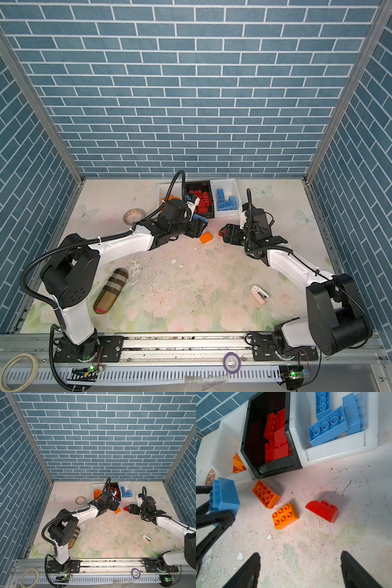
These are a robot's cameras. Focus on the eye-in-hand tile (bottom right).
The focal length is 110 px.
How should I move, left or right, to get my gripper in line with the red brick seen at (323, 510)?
Right
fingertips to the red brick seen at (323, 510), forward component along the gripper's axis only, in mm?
82mm
